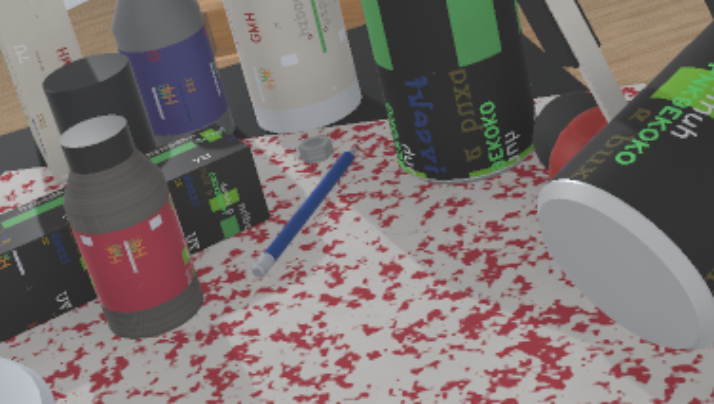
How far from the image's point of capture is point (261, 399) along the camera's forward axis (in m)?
0.50

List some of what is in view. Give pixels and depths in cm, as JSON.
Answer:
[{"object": "pen", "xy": [302, 215], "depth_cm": 61.2}, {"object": "bottle", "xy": [168, 48], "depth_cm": 68.7}, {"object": "can", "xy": [447, 63], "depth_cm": 58.1}]

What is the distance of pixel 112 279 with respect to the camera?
0.54m

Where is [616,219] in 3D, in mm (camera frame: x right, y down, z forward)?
(80, 5, 383)

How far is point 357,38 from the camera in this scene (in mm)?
825

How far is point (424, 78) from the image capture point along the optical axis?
0.59 meters

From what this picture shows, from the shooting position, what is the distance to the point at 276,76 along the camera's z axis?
698 mm

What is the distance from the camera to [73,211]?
532 millimetres

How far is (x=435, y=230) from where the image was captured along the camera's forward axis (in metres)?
0.58

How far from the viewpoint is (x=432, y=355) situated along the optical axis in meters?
0.50
